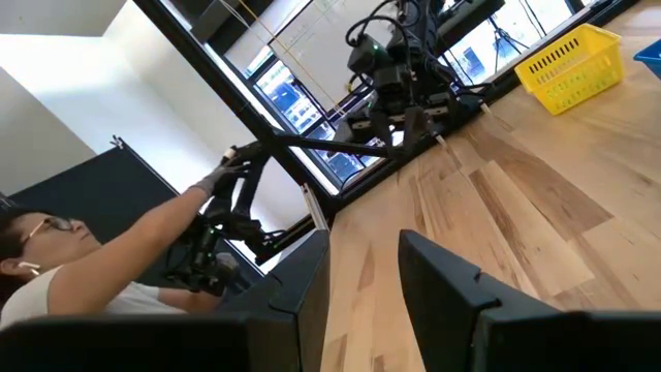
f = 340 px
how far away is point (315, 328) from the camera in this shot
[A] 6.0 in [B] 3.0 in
[B]
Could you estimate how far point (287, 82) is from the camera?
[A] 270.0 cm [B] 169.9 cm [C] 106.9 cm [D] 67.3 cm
[A]
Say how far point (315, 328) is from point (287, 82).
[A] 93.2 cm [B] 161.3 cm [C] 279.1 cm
[C]
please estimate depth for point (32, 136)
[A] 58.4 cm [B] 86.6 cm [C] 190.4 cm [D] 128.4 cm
[C]
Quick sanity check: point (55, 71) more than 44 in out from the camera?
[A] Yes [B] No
[A]
